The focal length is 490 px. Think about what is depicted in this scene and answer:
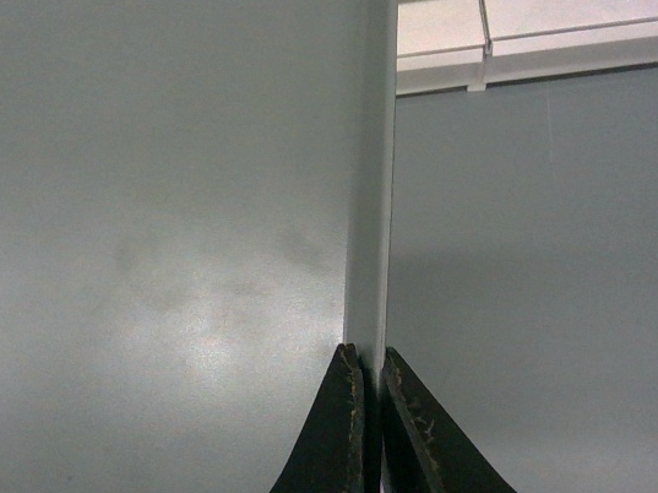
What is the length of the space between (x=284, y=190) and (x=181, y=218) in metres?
0.027

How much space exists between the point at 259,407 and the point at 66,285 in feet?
0.187

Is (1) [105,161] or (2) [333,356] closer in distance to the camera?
(2) [333,356]

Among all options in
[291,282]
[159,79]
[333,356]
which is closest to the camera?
[333,356]

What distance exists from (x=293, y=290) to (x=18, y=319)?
0.225 feet

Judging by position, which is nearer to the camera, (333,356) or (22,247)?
(333,356)

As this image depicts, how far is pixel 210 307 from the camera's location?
11.3 cm

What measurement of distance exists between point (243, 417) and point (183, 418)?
1.4 cm

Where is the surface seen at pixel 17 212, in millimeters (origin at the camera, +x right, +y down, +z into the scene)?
(-81, -9, 125)

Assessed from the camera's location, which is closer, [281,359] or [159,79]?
[281,359]

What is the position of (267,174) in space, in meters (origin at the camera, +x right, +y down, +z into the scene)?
(-0.015, -0.018, 0.120)

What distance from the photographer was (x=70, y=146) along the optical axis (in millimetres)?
129

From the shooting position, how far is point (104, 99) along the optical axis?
0.430ft

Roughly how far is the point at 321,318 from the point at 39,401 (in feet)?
0.223

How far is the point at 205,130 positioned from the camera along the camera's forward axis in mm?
125

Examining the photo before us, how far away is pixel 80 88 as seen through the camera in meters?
0.133

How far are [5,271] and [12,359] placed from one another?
2.3cm

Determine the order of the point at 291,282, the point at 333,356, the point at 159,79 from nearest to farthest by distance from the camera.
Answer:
the point at 333,356, the point at 291,282, the point at 159,79

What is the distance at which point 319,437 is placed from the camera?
2.82 inches

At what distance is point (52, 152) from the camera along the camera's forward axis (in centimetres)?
12.9

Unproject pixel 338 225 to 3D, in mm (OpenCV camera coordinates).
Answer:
(2, -5, 112)

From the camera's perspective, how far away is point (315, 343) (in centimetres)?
10.5

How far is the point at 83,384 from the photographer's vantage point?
0.110 m
